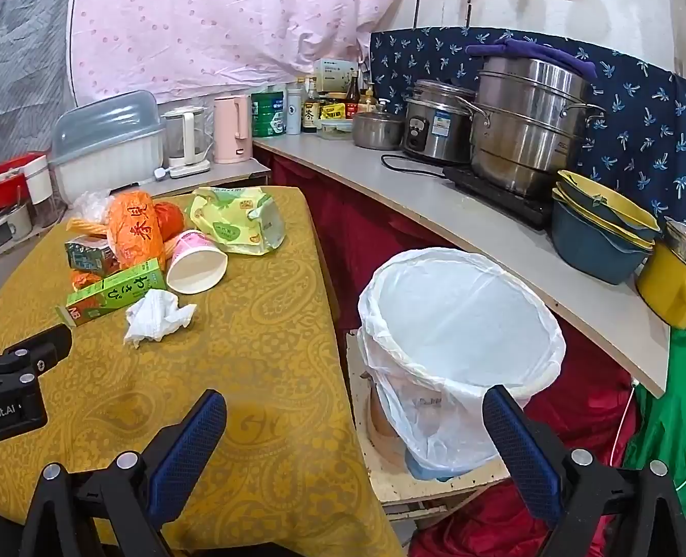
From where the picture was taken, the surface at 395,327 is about 472 mm away.
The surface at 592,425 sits 439 mm from the camera.
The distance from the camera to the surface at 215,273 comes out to 382 mm.
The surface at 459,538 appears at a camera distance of 568 mm.
